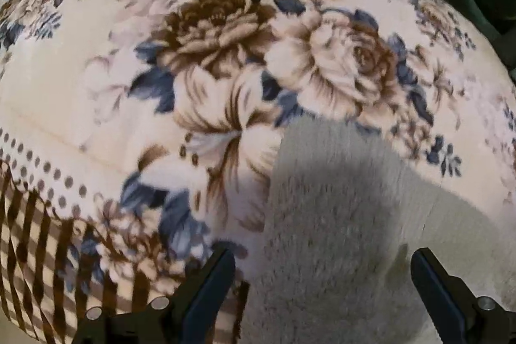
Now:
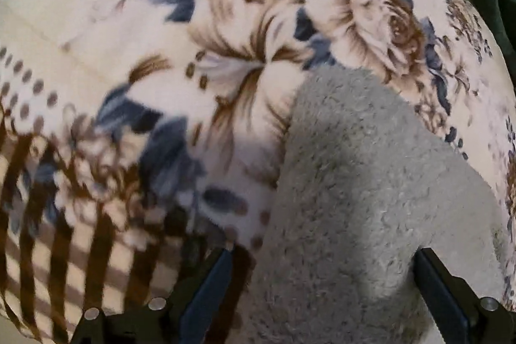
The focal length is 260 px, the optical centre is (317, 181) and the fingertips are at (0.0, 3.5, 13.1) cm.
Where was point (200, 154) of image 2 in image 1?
[203, 217]
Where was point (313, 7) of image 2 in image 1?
[276, 65]
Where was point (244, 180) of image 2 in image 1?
[240, 231]
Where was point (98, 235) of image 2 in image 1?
[136, 287]
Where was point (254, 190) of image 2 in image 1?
[250, 237]
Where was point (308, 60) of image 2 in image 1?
[278, 117]
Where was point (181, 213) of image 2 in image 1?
[195, 262]
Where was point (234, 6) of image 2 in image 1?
[206, 87]
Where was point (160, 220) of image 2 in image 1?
[181, 270]
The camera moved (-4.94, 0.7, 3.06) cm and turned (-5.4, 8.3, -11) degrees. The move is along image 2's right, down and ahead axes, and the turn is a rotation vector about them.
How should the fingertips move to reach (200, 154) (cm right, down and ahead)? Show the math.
Match in image 1: (203, 217)
Lens distortion: too large to triangulate
Depth ≈ 15.1 cm
Right of the camera ≈ -7.3 cm
Down from the camera ≈ -1.7 cm
From the fingertips = (right, down, depth) - fingertips = (-7.3, -1.7, 15.1) - (0.0, 3.5, 13.1) = (-7.3, -5.2, 2.0) cm
Would the fingertips close on that exact spot? no
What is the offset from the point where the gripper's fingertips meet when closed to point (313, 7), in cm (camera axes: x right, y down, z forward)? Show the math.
Match in image 1: (276, 65)
Lens distortion: large, but it has little effect on this depth
With the camera's turn undone = (276, 65) rotated by (5.4, -8.3, 11) degrees = (261, 20)
Parallax in x = 261 - 313 = -52 px
Pixels from centre = 261 - 317 = -56 px
Depth = (focal length * move right - pixels from centre * move ahead) / parallax = (260 * (-4.94) - (-56) * 3.06) / (-52) = (-1284.4 - (-171.36)) / (-52) = -1113.04 / (-52) = 21.4 cm
Right of the camera ≈ -0.3 cm
Down from the camera ≈ -17.1 cm
From the fingertips = (right, down, depth) - fingertips = (-0.3, -17.1, 21.4) - (0.0, 3.5, 13.1) = (-0.3, -20.6, 8.3) cm
Would the fingertips close on that exact spot? no
